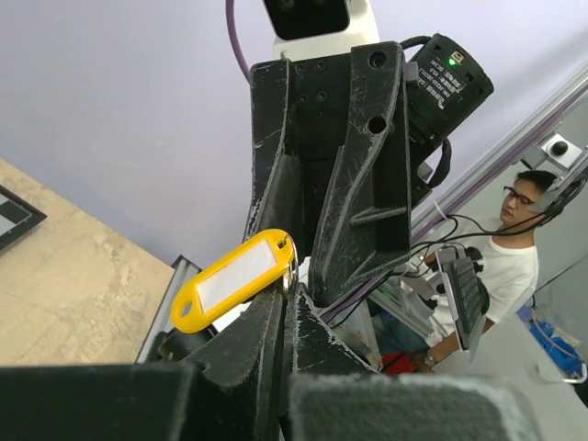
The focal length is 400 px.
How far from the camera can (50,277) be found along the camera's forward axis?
57.1 cm

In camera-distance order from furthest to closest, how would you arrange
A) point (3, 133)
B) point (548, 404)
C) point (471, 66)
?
point (548, 404)
point (3, 133)
point (471, 66)

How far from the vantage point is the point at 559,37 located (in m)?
0.605

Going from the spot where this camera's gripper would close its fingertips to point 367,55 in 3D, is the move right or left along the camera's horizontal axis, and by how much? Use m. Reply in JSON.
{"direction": "right", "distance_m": 0.036}

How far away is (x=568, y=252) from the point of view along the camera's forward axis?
8.822 feet

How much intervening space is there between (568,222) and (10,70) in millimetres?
3033

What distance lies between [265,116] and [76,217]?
0.620m

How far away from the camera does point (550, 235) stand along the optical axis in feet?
8.645

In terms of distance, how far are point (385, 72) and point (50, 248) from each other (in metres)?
0.604

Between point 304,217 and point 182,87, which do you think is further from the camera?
point 182,87

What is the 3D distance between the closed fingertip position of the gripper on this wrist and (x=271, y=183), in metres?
0.043

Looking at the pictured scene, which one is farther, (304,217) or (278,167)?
(304,217)

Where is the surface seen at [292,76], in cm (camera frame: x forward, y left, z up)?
(19.5, 0.1, 7.1)

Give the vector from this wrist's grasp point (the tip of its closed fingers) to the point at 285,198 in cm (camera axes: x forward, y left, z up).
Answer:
(2.5, 0.1, 3.5)

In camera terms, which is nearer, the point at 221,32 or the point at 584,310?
the point at 221,32

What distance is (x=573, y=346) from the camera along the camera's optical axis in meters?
2.369

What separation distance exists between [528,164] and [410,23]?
12.42 inches

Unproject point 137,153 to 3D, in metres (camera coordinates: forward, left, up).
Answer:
(0.702, 0.274, 0.117)

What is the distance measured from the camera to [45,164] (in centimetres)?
70.5

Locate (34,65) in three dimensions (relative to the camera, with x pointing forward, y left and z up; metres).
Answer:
(0.631, 0.408, 0.243)

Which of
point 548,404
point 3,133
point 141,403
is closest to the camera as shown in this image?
point 141,403

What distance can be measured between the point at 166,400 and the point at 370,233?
6.23 inches

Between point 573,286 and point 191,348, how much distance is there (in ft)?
9.866

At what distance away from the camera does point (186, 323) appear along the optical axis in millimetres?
129

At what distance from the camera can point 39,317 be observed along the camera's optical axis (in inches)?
20.31

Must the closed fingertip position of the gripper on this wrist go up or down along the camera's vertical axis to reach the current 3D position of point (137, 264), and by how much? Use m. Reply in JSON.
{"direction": "down", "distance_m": 0.052}

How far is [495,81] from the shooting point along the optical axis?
0.637 metres
